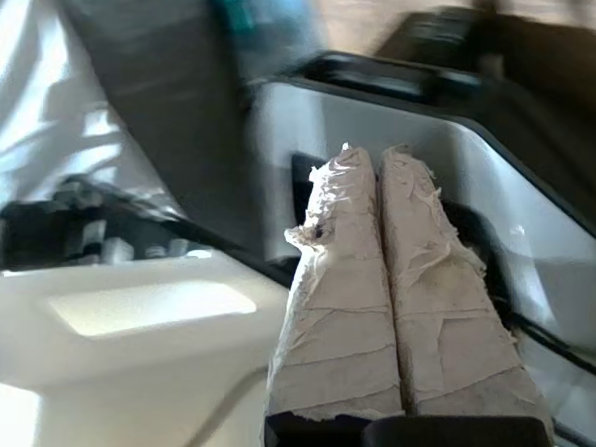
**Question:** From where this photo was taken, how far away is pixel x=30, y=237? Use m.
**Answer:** Its depth is about 0.658 metres.

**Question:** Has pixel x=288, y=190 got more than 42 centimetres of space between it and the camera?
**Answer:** Yes.

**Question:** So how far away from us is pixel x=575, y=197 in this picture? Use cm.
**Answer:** 43.0 centimetres from the camera.

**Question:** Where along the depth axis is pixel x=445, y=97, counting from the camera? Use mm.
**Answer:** About 464 millimetres from the camera.

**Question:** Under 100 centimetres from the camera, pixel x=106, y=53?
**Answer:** Yes.

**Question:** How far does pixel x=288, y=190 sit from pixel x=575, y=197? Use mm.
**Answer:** 329 millimetres

